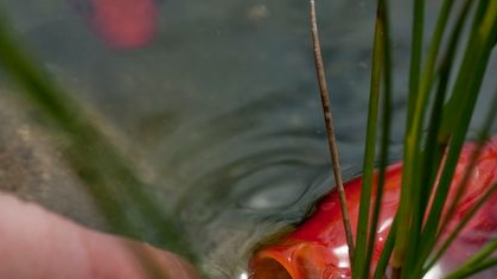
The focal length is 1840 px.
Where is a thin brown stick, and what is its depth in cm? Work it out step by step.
Location: (329, 128)
Edges: (310, 0), (352, 264)
Span in the image = √((352 - 310)² + (264 - 0)²) = 267 px
Actual span ≈ 6.3 cm
Depth = focal length × actual span / span in the image = 1840 × 6.3 / 267 = 43.4 cm
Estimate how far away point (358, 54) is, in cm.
54.4
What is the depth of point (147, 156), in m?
0.53
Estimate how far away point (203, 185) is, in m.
0.52
